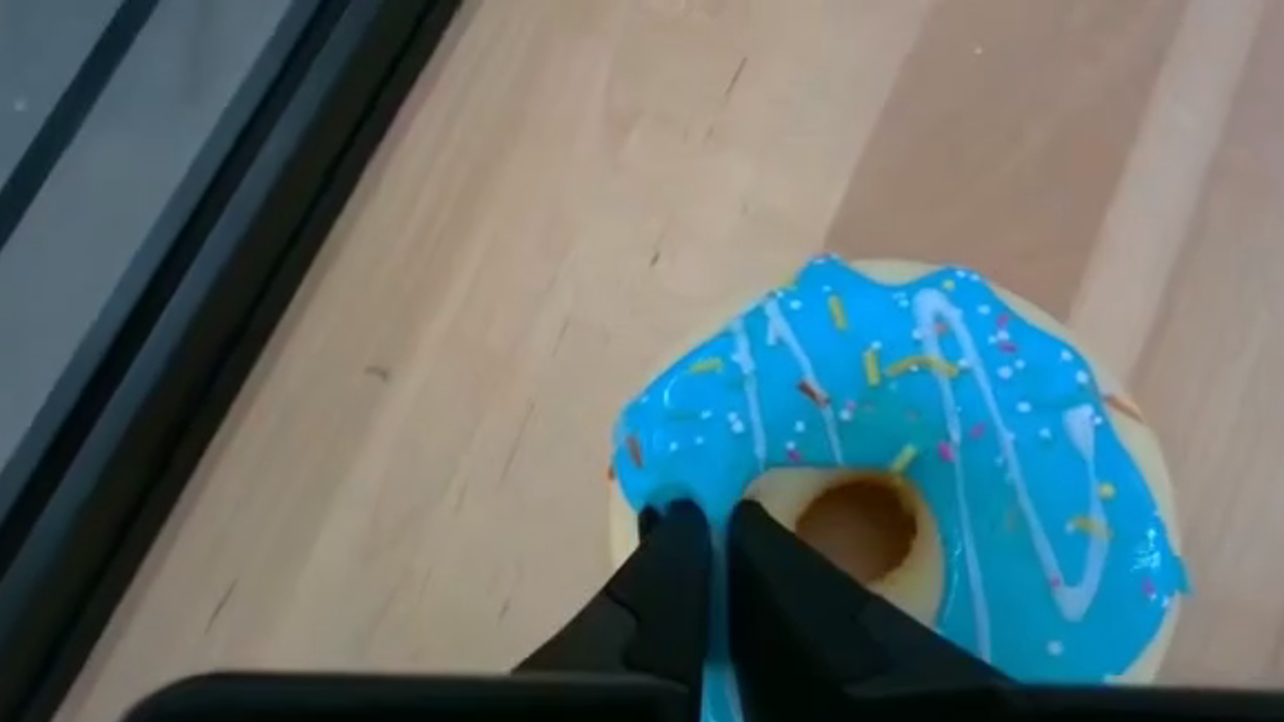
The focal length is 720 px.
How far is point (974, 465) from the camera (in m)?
0.099
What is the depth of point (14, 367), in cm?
15.7
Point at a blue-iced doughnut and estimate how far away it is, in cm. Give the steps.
Position in the image: (889, 369)
Edge pixels: (664, 368), (1174, 532)
Apparent size = sqrt((1174 - 664)**2 + (532 - 368)**2) = 536 px
Real size ~ 7.4 cm
Distance from the camera = focal length * real size / apparent size = 720 * 7.4 / 536 = 9.9 cm
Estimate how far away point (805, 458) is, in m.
0.104
